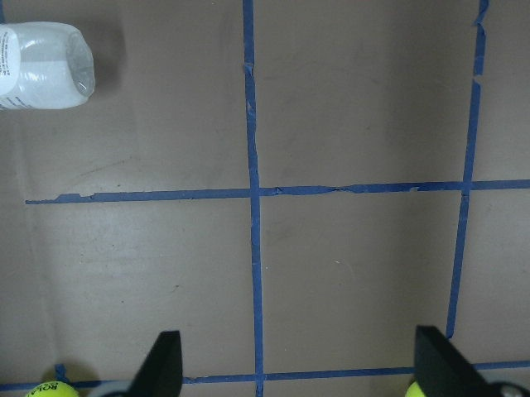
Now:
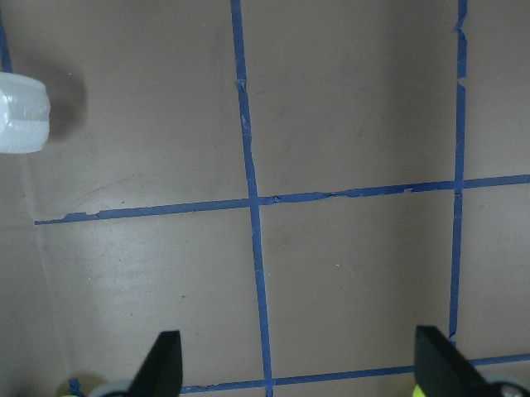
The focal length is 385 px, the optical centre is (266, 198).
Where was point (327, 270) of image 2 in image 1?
[326, 267]
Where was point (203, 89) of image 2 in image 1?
[208, 72]
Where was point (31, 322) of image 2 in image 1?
[18, 304]
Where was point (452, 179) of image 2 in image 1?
[460, 179]
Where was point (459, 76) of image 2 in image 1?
[475, 73]
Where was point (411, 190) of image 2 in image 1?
[417, 189]
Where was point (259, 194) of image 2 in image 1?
[261, 185]
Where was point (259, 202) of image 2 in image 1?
[260, 192]
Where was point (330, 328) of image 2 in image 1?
[325, 326]
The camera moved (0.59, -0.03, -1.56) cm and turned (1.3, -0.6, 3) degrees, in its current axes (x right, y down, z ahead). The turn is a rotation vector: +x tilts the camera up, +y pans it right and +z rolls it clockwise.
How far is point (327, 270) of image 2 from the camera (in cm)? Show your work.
Same point in image 1: (326, 267)
Lens distortion: small
Without the rotation = (326, 267) rotated by (-1.3, 0.6, -3) degrees = (334, 273)
Disparity in x = 334 - 327 = 7 px, too small to triangulate
Depth by eye ~ 46.2 cm
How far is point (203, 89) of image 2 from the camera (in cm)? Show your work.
Same point in image 1: (208, 72)
Lens distortion: small
Without the rotation = (208, 72) rotated by (-1.3, 0.6, -3) degrees = (206, 85)
Disparity in y = 85 - 89 = -4 px, too small to triangulate
Depth by eye ~ 41.1 cm
